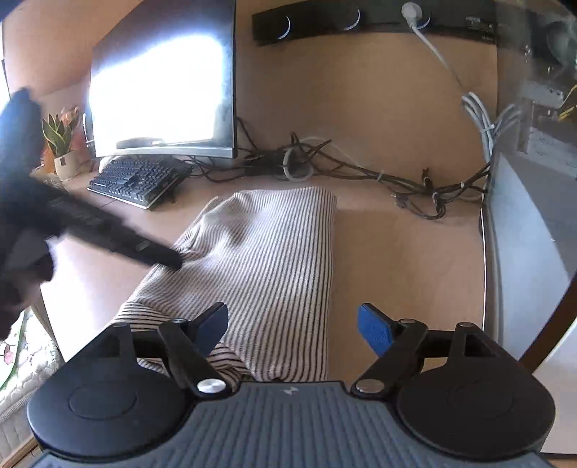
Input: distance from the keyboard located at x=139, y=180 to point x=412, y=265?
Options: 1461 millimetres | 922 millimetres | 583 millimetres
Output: 583 millimetres
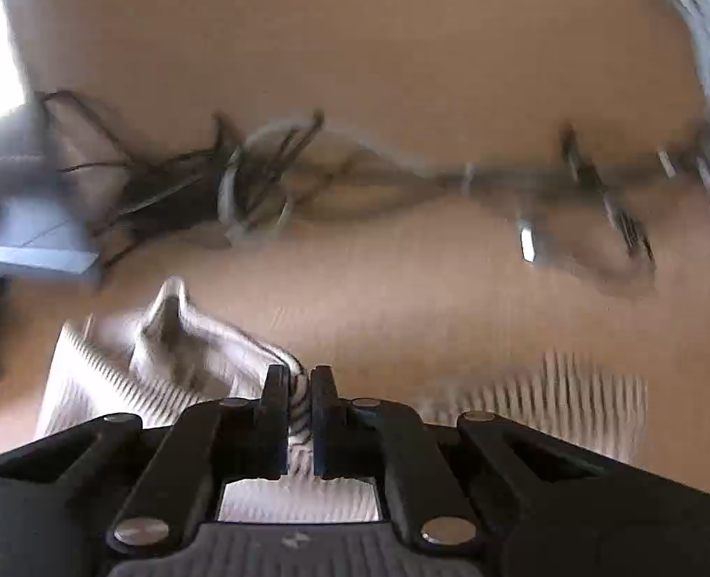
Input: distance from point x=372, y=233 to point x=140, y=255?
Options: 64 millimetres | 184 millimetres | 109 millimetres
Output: 184 millimetres
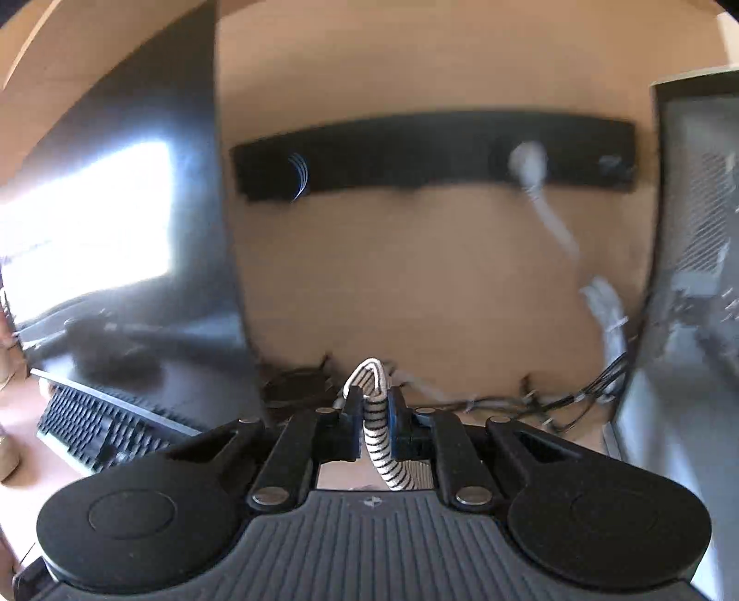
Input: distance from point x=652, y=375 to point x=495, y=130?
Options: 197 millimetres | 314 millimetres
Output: 314 millimetres
